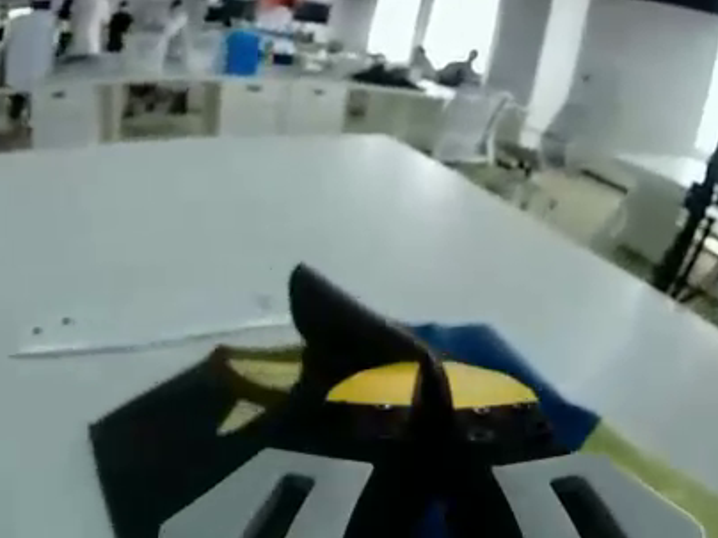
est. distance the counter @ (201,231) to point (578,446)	43.7 cm
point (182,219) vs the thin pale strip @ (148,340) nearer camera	the thin pale strip @ (148,340)
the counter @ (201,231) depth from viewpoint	42.9 cm
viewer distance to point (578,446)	21.9 cm
